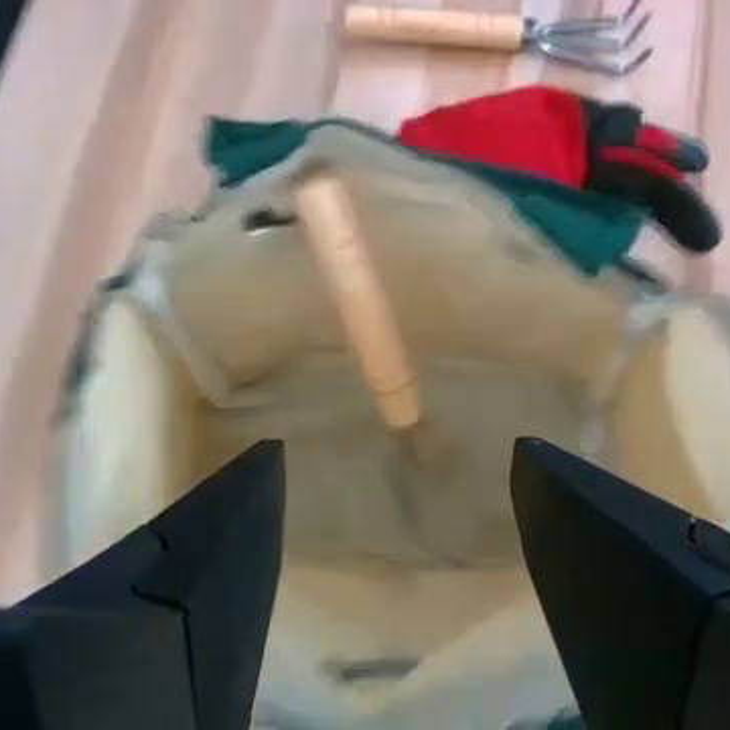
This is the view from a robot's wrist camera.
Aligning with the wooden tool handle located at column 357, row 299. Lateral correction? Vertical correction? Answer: 0.9 centimeters left / 0.4 centimeters up
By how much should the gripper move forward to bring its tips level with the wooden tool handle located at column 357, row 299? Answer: ~9.3 centimeters
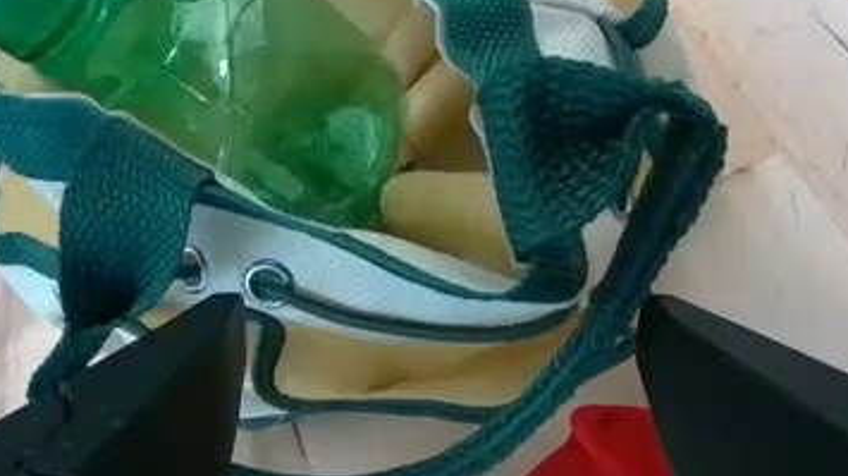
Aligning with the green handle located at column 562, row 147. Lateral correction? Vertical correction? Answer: 1.9 centimeters right / 2.0 centimeters up
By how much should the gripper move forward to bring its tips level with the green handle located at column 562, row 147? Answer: ~2.1 centimeters
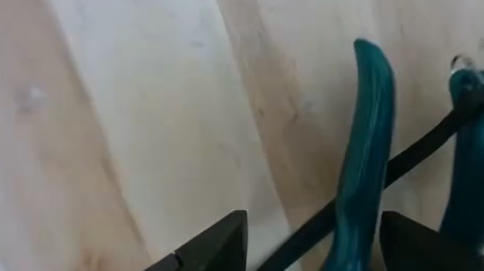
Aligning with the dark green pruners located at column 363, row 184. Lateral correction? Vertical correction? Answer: 1.2 centimeters right / 1.7 centimeters up
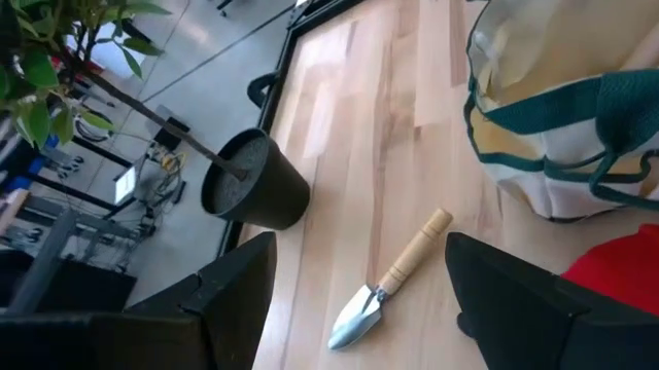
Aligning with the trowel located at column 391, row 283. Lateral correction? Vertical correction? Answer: 4.6 centimeters right / 14.0 centimeters down
